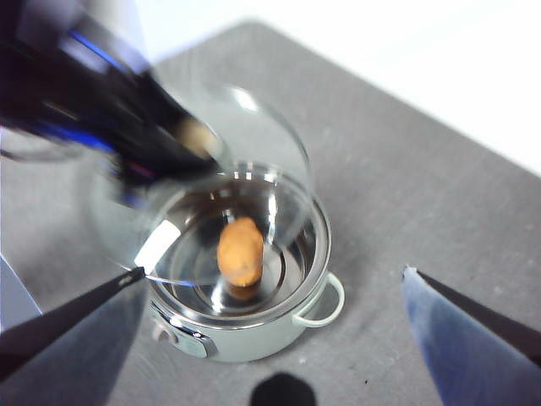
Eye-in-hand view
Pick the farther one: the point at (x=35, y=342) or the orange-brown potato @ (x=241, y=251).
The orange-brown potato @ (x=241, y=251).
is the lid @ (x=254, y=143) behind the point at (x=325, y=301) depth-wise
Yes.
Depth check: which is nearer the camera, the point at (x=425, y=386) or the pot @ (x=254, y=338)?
The pot @ (x=254, y=338).
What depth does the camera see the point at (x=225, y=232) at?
Roughly 51.6 centimetres.
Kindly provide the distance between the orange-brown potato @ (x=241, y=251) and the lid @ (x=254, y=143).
Roughly 32.3 centimetres.
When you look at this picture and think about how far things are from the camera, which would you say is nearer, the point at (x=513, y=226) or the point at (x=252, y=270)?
The point at (x=252, y=270).
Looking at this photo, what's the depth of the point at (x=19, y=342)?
Roughly 7.9 centimetres.
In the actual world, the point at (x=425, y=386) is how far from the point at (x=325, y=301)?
Roughly 16.7 centimetres.
